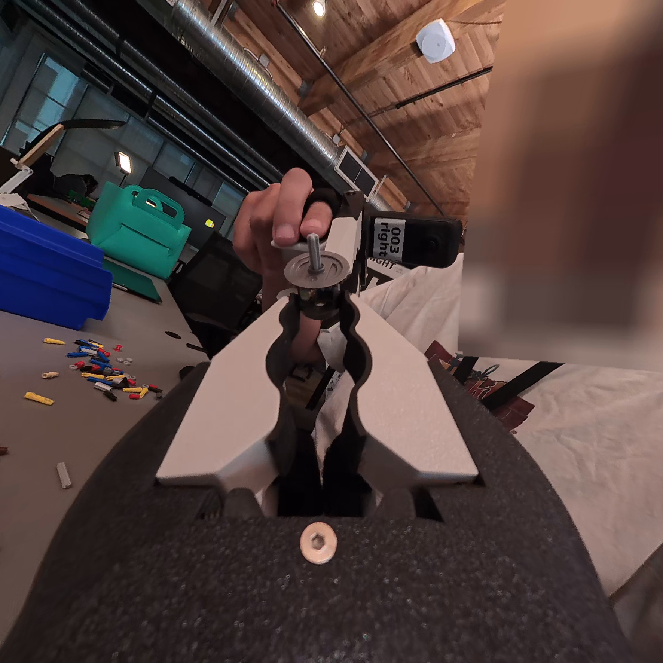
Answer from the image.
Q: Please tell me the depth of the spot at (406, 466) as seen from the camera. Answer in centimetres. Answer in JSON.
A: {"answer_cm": 6.6}
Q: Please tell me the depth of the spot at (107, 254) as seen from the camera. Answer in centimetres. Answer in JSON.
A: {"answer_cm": 115.5}
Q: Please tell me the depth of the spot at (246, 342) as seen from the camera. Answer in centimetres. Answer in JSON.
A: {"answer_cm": 10.2}
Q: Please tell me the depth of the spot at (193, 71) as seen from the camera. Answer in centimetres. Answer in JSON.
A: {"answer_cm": 427.2}
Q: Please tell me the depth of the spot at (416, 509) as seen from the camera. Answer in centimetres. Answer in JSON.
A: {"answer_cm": 6.4}
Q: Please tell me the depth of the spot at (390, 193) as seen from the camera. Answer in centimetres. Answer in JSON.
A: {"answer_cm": 495.1}
